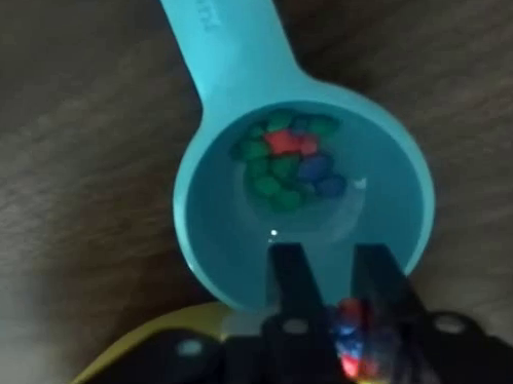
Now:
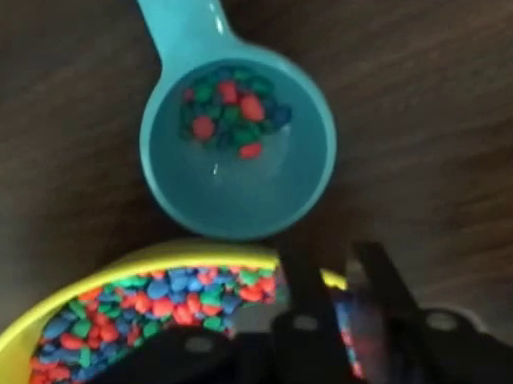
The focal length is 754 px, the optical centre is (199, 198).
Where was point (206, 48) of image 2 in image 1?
[260, 88]
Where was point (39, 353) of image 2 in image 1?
out of view
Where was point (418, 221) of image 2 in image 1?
out of view
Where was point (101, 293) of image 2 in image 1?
hidden
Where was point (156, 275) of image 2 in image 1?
hidden
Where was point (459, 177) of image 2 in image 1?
out of view
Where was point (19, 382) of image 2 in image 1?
out of view
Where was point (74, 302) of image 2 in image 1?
out of view
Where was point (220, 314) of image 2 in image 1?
out of view
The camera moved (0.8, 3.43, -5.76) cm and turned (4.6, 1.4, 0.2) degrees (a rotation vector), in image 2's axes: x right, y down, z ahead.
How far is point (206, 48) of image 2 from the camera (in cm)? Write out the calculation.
Match in image 1: (260, 88)
Lens distortion: small
Without the rotation = (260, 88) rotated by (-4.6, -1.4, -0.2) degrees = (241, 149)
Parallax in y = 149 - 48 = 101 px
Pixels from centre = 149 - 198 = -49 px
Depth = (focal length · move down - pixels from centre · move ahead) / parallax = (754 · 3.43 - (-49) · (-5.76)) / 101 = (2586.22 - 282.24) / 101 = 2303.98 / 101 = 22.8 cm
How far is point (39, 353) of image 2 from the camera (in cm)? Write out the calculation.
Match in image 1: out of view, so can't triangulate
Estimated depth ≈ 27.6 cm
